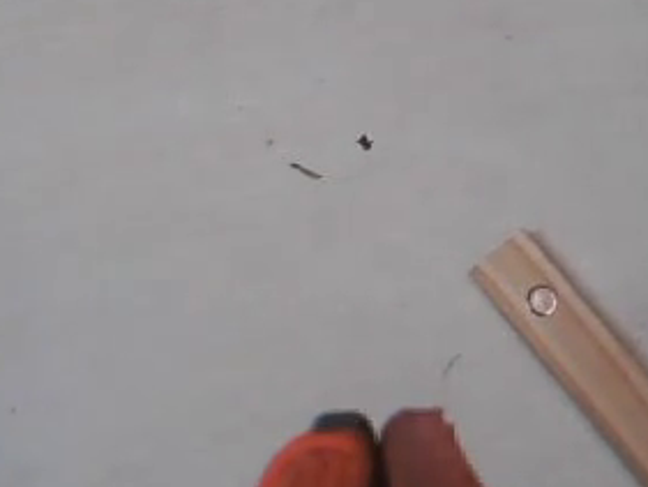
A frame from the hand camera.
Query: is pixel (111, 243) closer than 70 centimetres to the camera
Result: yes
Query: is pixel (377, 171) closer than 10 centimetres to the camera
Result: no
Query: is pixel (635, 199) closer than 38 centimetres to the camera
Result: yes
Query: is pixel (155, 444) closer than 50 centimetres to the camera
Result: yes
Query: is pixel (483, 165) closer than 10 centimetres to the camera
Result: no
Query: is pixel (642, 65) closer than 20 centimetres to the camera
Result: no
